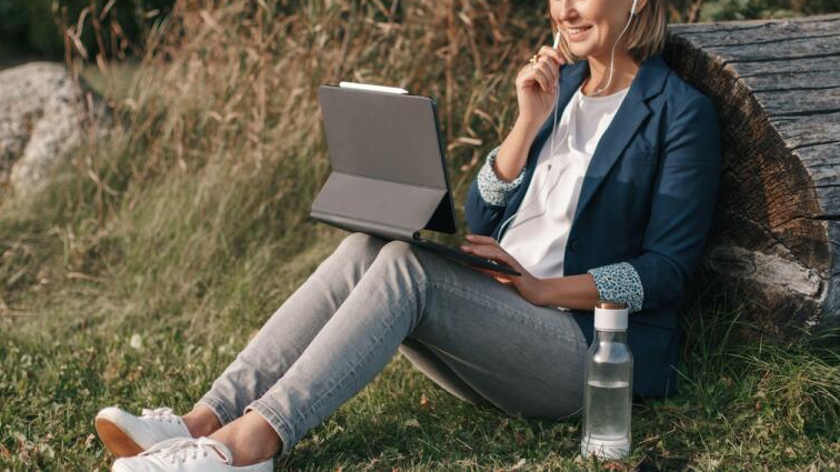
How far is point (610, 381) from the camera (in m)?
2.818
